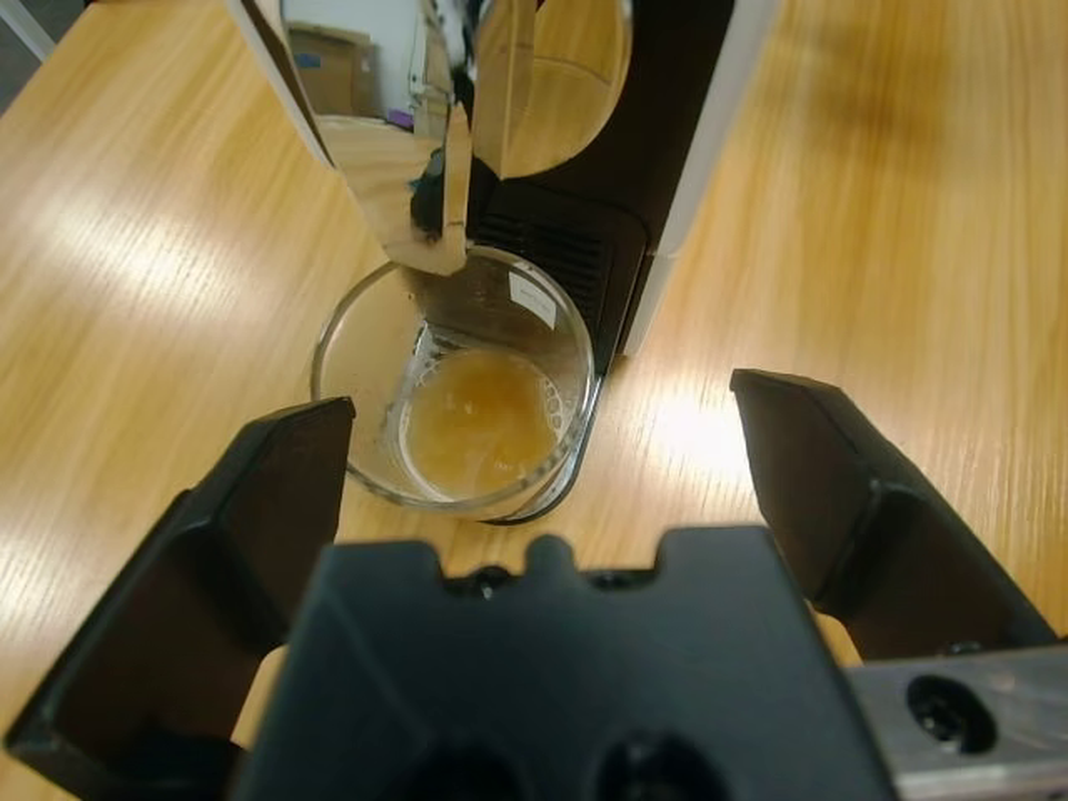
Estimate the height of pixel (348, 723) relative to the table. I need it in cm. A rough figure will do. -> 18 cm.
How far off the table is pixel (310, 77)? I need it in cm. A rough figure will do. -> 17 cm.
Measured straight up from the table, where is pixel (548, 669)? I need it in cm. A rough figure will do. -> 18 cm.
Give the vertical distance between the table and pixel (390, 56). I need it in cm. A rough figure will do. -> 17 cm.
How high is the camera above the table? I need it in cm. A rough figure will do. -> 23 cm.
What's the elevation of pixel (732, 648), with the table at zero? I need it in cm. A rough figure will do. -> 18 cm.
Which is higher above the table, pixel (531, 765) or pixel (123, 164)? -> Pixel (531, 765).
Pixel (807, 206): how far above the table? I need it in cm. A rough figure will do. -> 0 cm.
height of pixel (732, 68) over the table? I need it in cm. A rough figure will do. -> 16 cm.
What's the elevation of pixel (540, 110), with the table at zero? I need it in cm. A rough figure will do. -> 15 cm.
